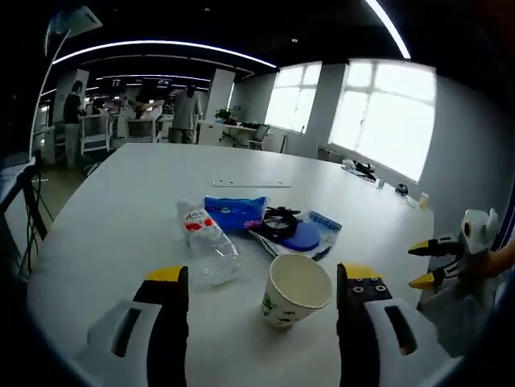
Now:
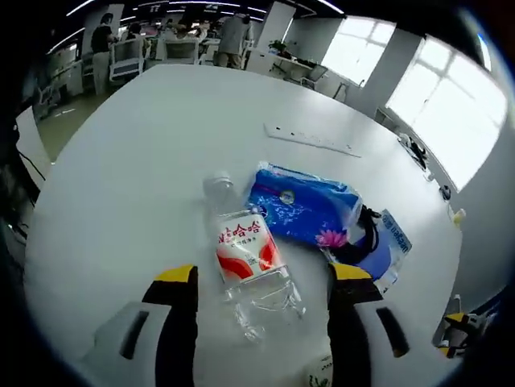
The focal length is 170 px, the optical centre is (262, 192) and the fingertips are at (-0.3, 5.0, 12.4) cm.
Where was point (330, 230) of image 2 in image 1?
[252, 220]
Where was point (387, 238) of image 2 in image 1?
[314, 226]
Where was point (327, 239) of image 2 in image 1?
[250, 224]
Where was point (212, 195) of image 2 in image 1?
[180, 208]
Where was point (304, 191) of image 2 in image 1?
[234, 204]
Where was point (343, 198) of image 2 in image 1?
[257, 201]
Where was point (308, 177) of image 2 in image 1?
[238, 198]
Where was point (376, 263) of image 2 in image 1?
[305, 240]
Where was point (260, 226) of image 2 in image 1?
[211, 222]
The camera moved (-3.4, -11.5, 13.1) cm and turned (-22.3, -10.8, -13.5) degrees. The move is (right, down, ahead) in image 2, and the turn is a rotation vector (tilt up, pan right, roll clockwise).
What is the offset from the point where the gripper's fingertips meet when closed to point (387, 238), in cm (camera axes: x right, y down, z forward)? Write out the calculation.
Same point in image 1: (314, 226)
Lens distortion: too large to triangulate
Estimated depth ≈ 24.2 cm
Right of the camera ≈ 22.9 cm
Down from the camera ≈ 8.4 cm
Offset = (right, down, depth) - fingertips = (22.9, 8.4, 24.2) - (-0.3, 5.0, 12.4) = (23.2, 3.4, 11.8) cm
Between the fingers? no
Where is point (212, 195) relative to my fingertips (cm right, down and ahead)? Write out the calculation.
Same point in image 1: (180, 208)
Lens distortion: small
Without the rotation = (180, 208) rotated by (22.3, 10.8, 13.5) degrees = (219, 126)
Shift in y = 126 - 195 = -69 px
Pixels from centre = 126 - 192 = -66 px
Depth = (focal length × move down - pixels from centre × move ahead) / shift = (170 × (-11.5) - (-66) × 13.1) / (-69) = (-1955 - (-864.6)) / (-69) = -1090.4 / (-69) = 15.8 cm
Right of the camera ≈ -4.9 cm
Down from the camera ≈ 0.3 cm
Offset = (right, down, depth) - fingertips = (-4.9, 0.3, 15.8) - (-0.3, 5.0, 12.4) = (-4.6, -4.7, 3.4) cm
Between the fingers? no
